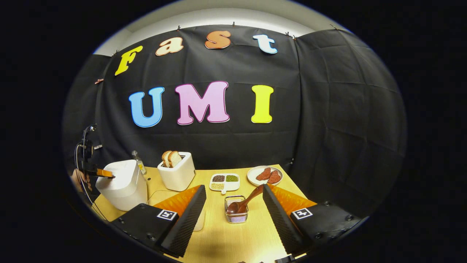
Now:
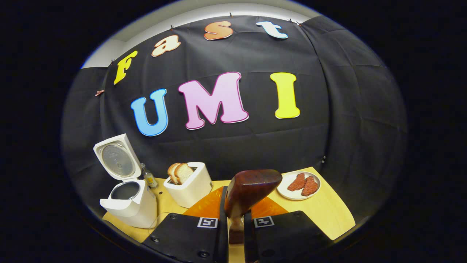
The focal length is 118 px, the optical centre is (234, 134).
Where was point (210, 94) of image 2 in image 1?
[201, 97]
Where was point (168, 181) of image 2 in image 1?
[161, 165]
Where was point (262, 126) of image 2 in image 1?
[239, 127]
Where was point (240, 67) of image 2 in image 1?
[229, 77]
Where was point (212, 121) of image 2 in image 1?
[199, 119]
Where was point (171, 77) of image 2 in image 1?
[170, 78]
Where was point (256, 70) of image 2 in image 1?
[241, 81]
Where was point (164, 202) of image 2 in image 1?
[152, 186]
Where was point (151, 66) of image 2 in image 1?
[154, 64]
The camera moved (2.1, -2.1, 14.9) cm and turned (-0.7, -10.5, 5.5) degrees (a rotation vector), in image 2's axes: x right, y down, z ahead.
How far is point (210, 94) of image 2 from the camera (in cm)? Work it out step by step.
Same point in image 1: (201, 97)
Lens distortion: too large to triangulate
Depth by eye: about 59.8 cm
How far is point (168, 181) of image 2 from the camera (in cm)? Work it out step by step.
Same point in image 1: (161, 165)
Lens distortion: too large to triangulate
Depth by eye: about 38.9 cm
